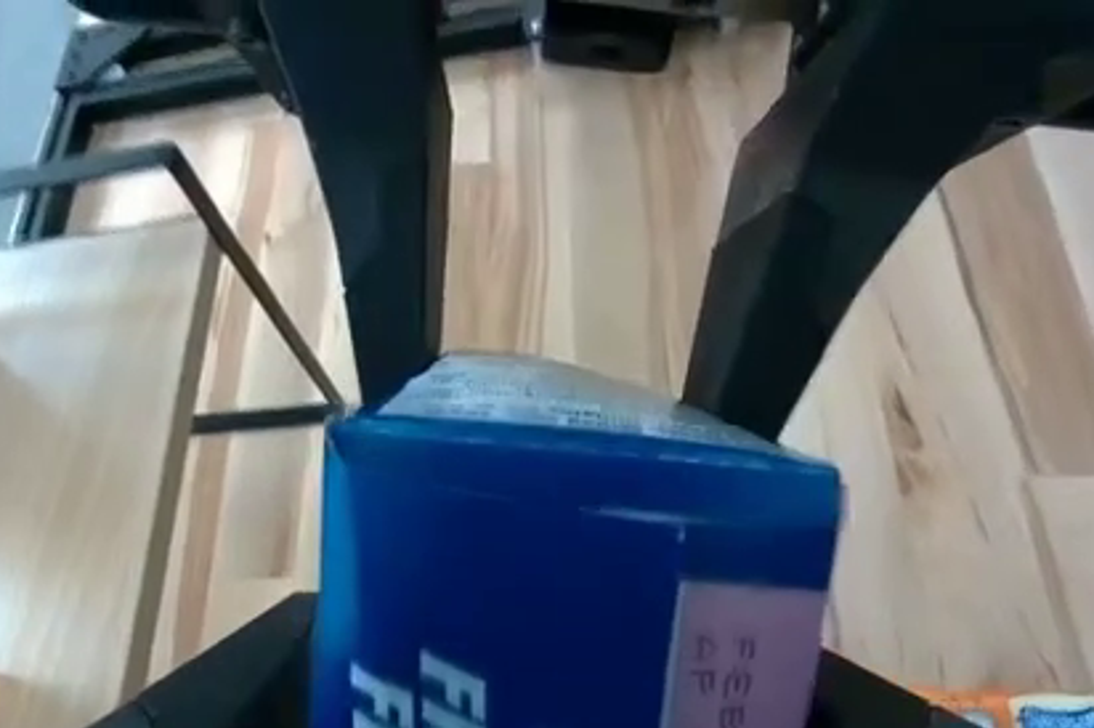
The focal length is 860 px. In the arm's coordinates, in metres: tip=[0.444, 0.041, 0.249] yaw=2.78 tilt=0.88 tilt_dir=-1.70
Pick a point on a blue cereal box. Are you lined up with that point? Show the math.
Blue cereal box: pixel (580, 540)
Where the gripper would land if it went straight down: (515, 635)
Error right in the picture ≈ 0.013 m
Error up in the picture ≈ -0.007 m (measured in the arm's xy plane; from this camera angle, the point appears above the landing spot)
Picture right, in the arm's axes = (cos(yaw), sin(yaw)) = (cos(2.78), sin(2.78)) = (-0.935, 0.354)
Picture up, in the arm's axes = (-sin(yaw), cos(yaw)) = (-0.354, -0.935)
Move = error right × picture right + error up × picture up = 0.013 × (-0.935, 0.354) + (-0.007) × (-0.354, -0.935) = (-0.010, 0.011) m
New position = tip + move = (0.444, 0.041) + (-0.010, 0.011) = (0.434, 0.052) m
Length of the move = √((-0.010)² + 0.011²) = 0.015 m
Lined up (within 0.02 m)? 0.015 < 0.02, so yes
